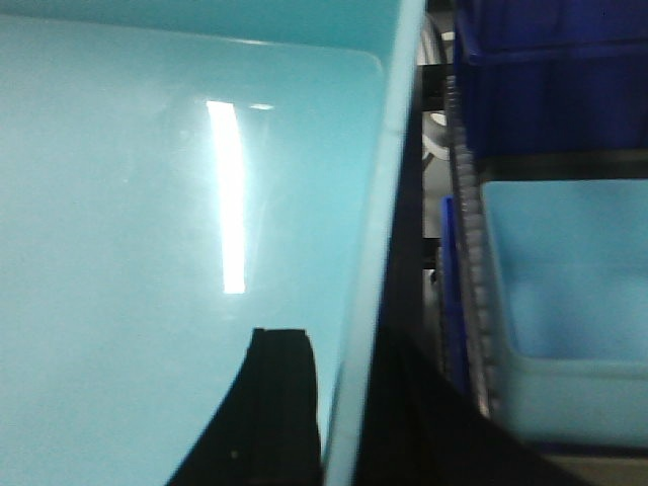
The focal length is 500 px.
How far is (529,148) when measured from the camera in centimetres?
76.4

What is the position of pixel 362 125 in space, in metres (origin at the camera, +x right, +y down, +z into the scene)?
(0.018, -0.045, 0.222)

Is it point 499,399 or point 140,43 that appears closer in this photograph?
point 140,43

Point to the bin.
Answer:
(153,203)

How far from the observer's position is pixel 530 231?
608mm

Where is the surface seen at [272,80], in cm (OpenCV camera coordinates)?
(-2.2, -6.4, 21.8)

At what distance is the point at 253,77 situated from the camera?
0.22m

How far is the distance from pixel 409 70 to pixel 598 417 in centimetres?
38.5

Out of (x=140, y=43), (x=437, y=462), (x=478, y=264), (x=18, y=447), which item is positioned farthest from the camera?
(x=478, y=264)

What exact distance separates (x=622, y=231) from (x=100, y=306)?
57.3cm

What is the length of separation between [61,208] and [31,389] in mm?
71

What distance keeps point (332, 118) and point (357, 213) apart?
0.04 metres

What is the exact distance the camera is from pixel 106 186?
0.21m

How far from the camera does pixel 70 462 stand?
6.76 inches

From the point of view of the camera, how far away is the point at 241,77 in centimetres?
21.7

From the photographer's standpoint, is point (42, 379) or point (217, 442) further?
point (42, 379)

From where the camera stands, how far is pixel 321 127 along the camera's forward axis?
0.722 feet

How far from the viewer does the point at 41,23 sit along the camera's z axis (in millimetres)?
225
